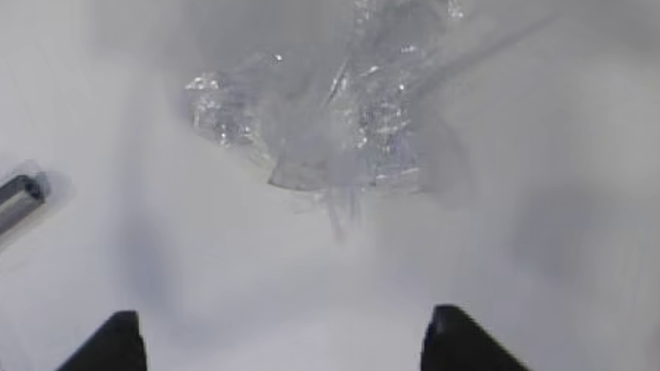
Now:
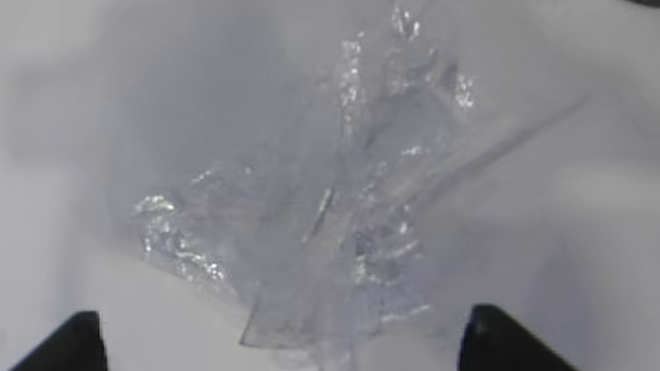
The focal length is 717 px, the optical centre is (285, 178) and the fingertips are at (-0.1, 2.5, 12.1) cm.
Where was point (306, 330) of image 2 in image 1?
[320, 174]
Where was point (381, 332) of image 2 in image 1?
[376, 186]
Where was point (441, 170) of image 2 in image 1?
[433, 64]
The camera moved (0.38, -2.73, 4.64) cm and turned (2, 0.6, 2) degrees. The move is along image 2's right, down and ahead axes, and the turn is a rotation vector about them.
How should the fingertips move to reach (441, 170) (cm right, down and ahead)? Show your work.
Match in image 1: (433, 64)
Lens distortion: small
Corrected for the turn = (433, 64) rotated by (-2, -0.6, -2) degrees = (421, 85)
Shift in y = 85 - 170 = -85 px
Pixels from centre = 85 - 178 = -93 px
Depth = (focal length * move down - pixels from centre * move ahead) / shift = (717 * (-2.73) - (-93) * 4.64) / (-85) = (-1957.41 - (-431.52)) / (-85) = -1525.89 / (-85) = 18.0 cm
Right of the camera = (x - centre x) * depth / focal length = (441 - 285) * 18.0 / 717 = 3.9 cm
Down from the camera = (y - centre y) * depth / focal length = (170 - 178) * 18.0 / 717 = -0.2 cm
Offset = (right, down, depth) - fingertips = (3.9, -0.2, 18.0) - (-0.1, 2.5, 12.1) = (4.0, -2.7, 5.9) cm
If I closed now, would that point be between the fingertips? no
